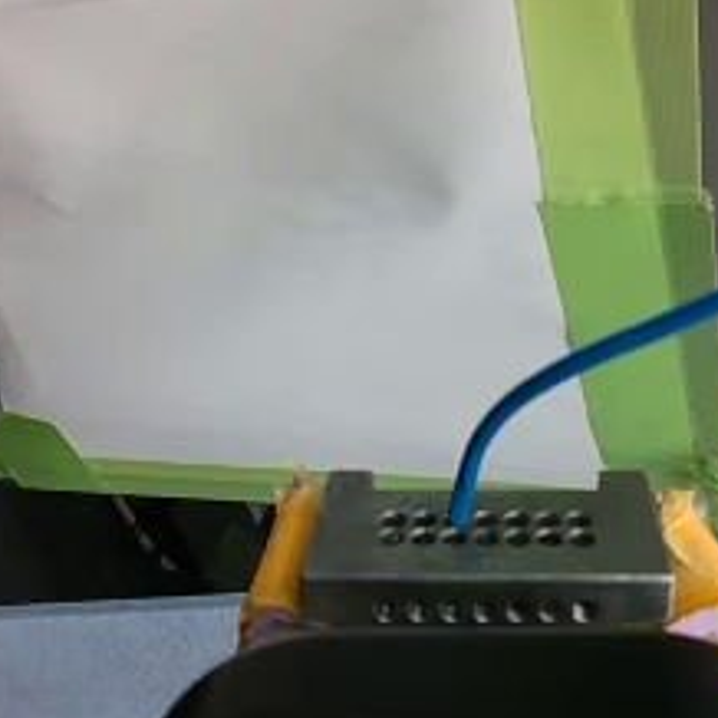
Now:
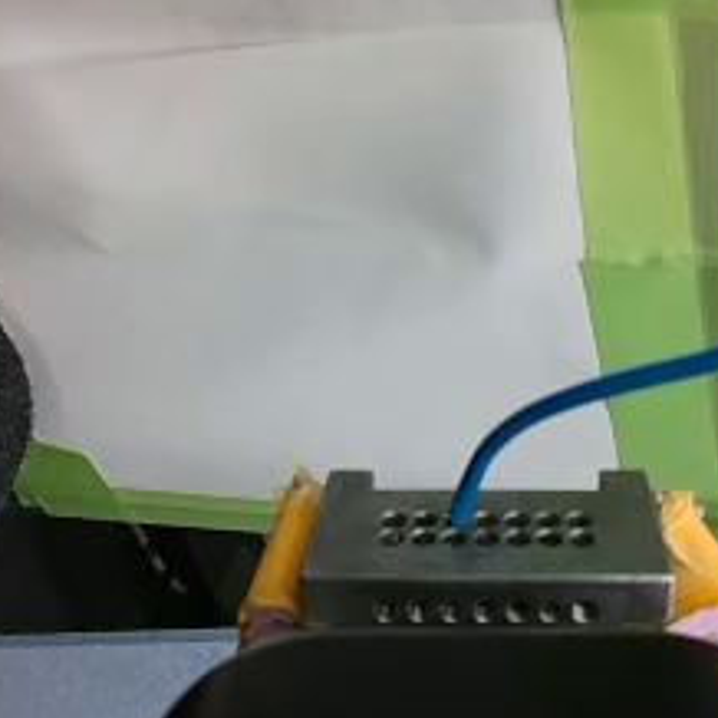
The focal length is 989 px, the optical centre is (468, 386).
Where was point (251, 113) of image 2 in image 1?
[197, 55]
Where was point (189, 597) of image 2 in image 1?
[179, 576]
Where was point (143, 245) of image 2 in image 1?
[97, 201]
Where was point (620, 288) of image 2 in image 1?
[580, 229]
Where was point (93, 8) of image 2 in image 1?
out of view
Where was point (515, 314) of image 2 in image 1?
[475, 262]
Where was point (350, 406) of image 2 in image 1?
[315, 365]
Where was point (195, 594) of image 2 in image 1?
[185, 573]
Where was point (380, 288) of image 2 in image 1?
[338, 238]
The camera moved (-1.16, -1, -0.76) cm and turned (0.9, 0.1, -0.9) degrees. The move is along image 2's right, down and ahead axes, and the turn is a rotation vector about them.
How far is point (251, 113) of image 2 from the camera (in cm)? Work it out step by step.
Match in image 1: (197, 55)
Lens distortion: small
With the camera's turn undone = (197, 55) rotated by (-0.9, -0.1, 0.9) degrees = (202, 68)
Shift in x = 202 - 251 = -49 px
Pixels from centre = 202 - 468 = -266 px
Depth = (focal length * move right - pixels from centre * move ahead) / shift = (989 * (-1.16) - (-266) * (-0.76)) / (-49) = (-1147.24 - 202.16) / (-49) = -1349.4 / (-49) = 27.5 cm
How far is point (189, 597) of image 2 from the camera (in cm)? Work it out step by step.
Match in image 1: (179, 576)
Lens distortion: small
With the camera's turn undone = (179, 576) rotated by (-0.9, -0.1, 0.9) degrees = (173, 588)
Shift in x = 173 - 189 = -16 px
Pixels from centre = 173 - 468 = -295 px
Depth = (focal length * move right - pixels from centre * move ahead) / shift = (989 * (-1.16) - (-295) * (-0.76)) / (-16) = (-1147.24 - 224.2) / (-16) = -1371.44 / (-16) = 85.7 cm
